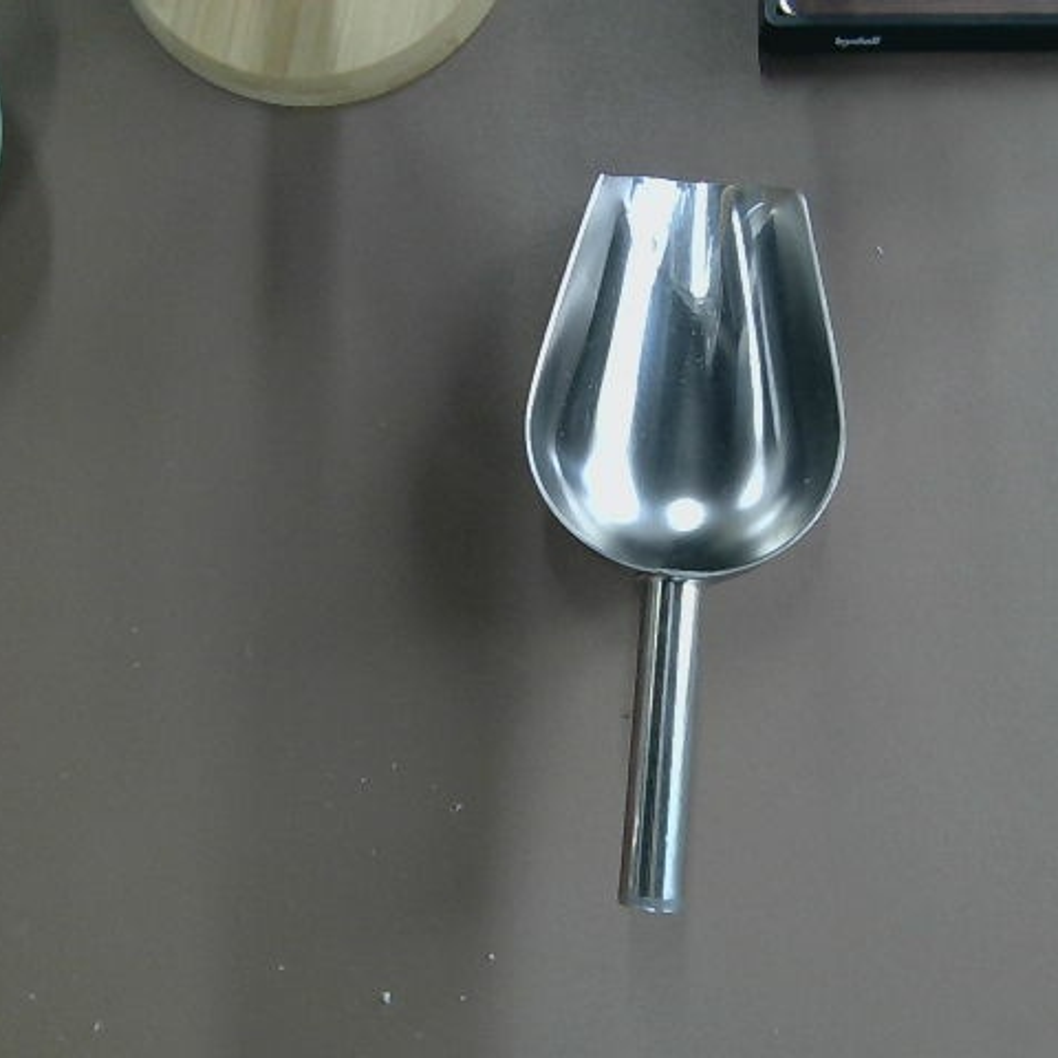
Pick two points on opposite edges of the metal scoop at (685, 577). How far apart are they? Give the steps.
True size ~ 20.4 cm
Edges: (685, 184), (685, 807)
Apparent size = 807 - 184 = 623 px
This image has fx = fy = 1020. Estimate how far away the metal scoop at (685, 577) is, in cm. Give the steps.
Distance from the camera = focal length * true size / apparent size = 1020 * 20.4 / 623 = 33.4 cm
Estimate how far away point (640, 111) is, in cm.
36.2
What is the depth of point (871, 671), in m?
0.341
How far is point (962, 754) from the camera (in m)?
0.338
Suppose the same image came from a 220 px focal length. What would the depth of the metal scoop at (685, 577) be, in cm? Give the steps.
Distance from the camera = focal length * true size / apparent size = 220 * 20.4 / 623 = 7.2 cm
